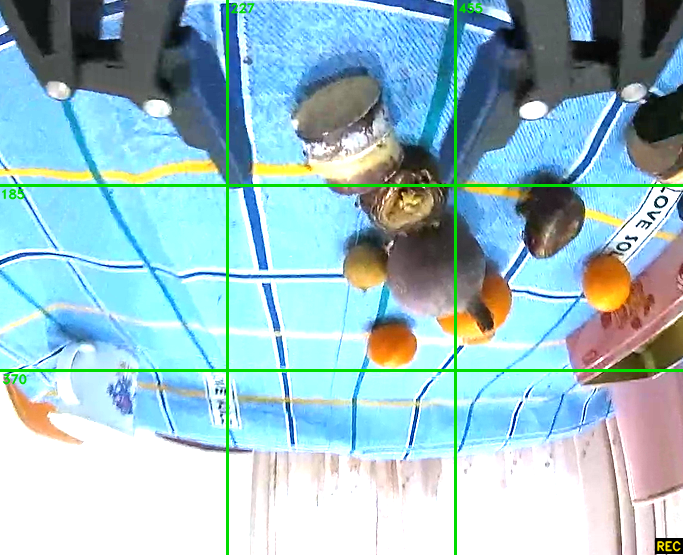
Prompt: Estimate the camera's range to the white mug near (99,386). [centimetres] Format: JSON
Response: {"value_cm": 29.3}

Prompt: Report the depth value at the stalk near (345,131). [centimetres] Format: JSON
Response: {"value_cm": 10.8}

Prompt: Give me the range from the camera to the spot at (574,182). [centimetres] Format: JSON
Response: {"value_cm": 15.2}

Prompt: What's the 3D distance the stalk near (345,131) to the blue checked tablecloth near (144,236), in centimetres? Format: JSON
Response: {"value_cm": 13.5}

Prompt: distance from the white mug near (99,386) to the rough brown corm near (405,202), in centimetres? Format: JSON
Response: {"value_cm": 33.4}

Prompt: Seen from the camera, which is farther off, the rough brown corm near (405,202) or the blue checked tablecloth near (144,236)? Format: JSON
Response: {"value": "blue checked tablecloth"}

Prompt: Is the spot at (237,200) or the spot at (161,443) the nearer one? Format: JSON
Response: {"value": "spot at (237,200)"}

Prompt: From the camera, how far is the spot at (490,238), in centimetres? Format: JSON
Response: {"value_cm": 19.0}

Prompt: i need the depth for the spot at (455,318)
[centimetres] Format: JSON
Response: {"value_cm": 19.8}

